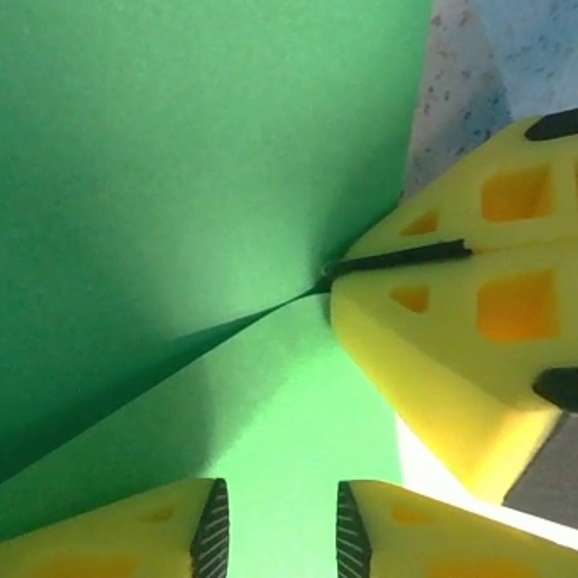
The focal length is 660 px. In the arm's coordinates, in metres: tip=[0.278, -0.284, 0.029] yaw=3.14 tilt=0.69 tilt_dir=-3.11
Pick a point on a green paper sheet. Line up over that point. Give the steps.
Green paper sheet: at (294, 421)
Spot straight below the gripper: (216, 450)
Offset right in the image ≈ 0.016 m
Offset up in the image ≈ -0.002 m
Image right, in the arm's axes = (cos(yaw), sin(yaw)) = (cos(3.14), sin(3.14)) = (-1.000, 0.002)
Image up, in the arm's axes = (-sin(yaw), cos(yaw)) = (-0.002, -1.000)
Move = offset right × image right + offset up × image up = 0.016 × (-1.000, 0.002) + (-0.002) × (-0.002, -1.000) = (-0.016, 0.002) m
Target = tip + move = (0.278, -0.284) + (-0.016, 0.002) = (0.262, -0.282) m
Distance to move = √((-0.016)² + 0.002²) = 0.016 m
Lined up before moving (within 0.02 m)? 0.016 < 0.02, so yes
